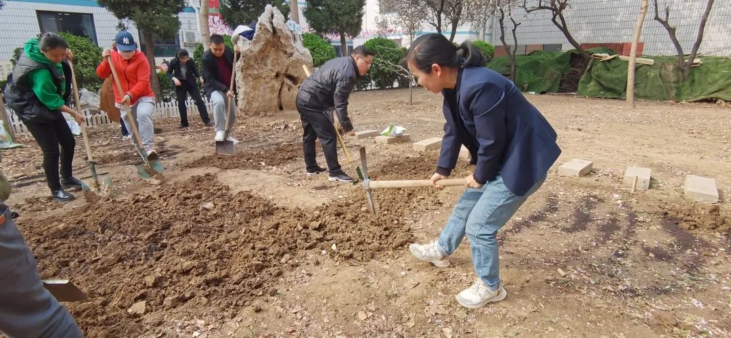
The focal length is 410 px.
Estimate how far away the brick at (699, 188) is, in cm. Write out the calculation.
Endpoints: (683, 188), (717, 188)
Physical size ≈ 30.2 cm
Apparent size = 717 - 683 = 34 px
Distance = focal length × physical size / apparent size = 410 × 30.2 / 34 = 364.2 cm
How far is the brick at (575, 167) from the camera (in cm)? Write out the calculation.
Endpoints: (558, 168), (592, 168)
Physical size ≈ 36.2 cm
Apparent size = 592 - 558 = 34 px
Distance = focal length × physical size / apparent size = 410 × 36.2 / 34 = 436.5 cm
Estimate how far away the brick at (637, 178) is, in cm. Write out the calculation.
Endpoints: (623, 178), (651, 178)
Physical size ≈ 26.5 cm
Apparent size = 651 - 623 = 28 px
Distance = focal length × physical size / apparent size = 410 × 26.5 / 28 = 388.0 cm
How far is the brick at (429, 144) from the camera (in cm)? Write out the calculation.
Endpoints: (412, 148), (441, 140)
Physical size ≈ 40.9 cm
Apparent size = √((441 - 412)² + (148 - 140)²) = 30 px
Distance = focal length × physical size / apparent size = 410 × 40.9 / 30 = 559.0 cm
